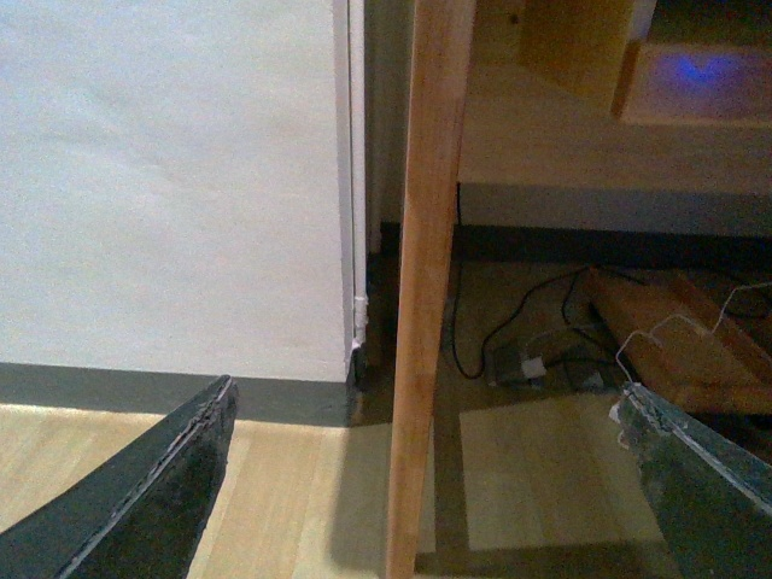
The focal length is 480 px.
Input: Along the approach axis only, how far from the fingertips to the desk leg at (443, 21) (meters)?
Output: The desk leg at (443, 21) is 0.226 m ahead.
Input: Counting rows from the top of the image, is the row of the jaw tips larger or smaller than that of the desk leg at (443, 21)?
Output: The row number is larger for the jaw tips.
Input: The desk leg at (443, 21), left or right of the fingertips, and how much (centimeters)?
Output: For the desk leg at (443, 21): 2.3 cm to the right.
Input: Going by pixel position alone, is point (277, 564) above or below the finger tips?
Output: Point (277, 564) appears below the finger tips in the image.
